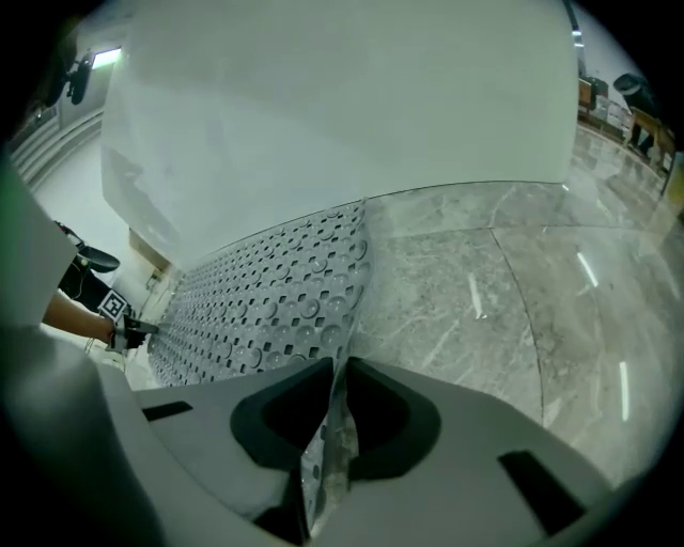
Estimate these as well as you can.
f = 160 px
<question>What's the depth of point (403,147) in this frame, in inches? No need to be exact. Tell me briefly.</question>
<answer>The z-distance from the camera to point (403,147) is 7 in.</answer>
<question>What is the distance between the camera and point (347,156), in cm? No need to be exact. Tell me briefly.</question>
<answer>From where the picture was taken, point (347,156) is about 21 cm away.</answer>
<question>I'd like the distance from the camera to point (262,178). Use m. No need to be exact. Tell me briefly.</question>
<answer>The range from the camera to point (262,178) is 0.26 m.</answer>
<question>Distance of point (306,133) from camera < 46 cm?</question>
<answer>yes</answer>
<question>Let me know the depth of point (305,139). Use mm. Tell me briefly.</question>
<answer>In camera coordinates, point (305,139) has a depth of 199 mm.</answer>
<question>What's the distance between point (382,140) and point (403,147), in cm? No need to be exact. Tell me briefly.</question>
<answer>Point (382,140) and point (403,147) sit about 3 cm from each other.</answer>
